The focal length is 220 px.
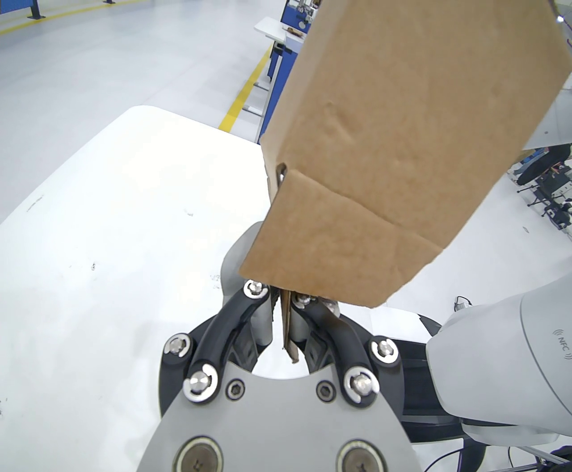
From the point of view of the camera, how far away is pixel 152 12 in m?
2.906

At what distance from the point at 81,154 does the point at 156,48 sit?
2.950m

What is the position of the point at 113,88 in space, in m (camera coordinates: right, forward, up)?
(-1.314, 1.599, 1.217)

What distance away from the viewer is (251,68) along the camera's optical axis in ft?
9.427

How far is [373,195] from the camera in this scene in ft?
0.204

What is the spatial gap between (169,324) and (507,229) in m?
4.225

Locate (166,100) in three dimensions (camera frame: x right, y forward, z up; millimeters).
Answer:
(-944, 1754, 1191)

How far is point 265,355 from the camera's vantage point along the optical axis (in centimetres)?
29.5

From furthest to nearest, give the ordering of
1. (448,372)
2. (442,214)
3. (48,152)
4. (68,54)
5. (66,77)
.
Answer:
(68,54) → (66,77) → (48,152) → (448,372) → (442,214)

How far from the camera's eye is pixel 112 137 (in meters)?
0.417

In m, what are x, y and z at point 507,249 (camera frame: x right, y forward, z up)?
(2.864, 2.474, -0.102)

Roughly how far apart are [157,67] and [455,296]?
3.407m

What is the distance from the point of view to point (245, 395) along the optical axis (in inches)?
2.30

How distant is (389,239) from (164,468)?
8.6 cm

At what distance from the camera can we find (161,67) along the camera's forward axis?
204.3 cm

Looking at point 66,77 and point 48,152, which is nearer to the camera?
point 48,152

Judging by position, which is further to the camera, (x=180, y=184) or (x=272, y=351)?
(x=180, y=184)

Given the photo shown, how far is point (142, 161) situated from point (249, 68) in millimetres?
3274

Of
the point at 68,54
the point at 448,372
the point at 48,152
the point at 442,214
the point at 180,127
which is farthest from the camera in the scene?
the point at 68,54

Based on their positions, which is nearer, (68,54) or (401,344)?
(401,344)

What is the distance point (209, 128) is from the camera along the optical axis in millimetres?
543

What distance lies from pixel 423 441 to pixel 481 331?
1.756 ft

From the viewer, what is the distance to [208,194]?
42.1cm
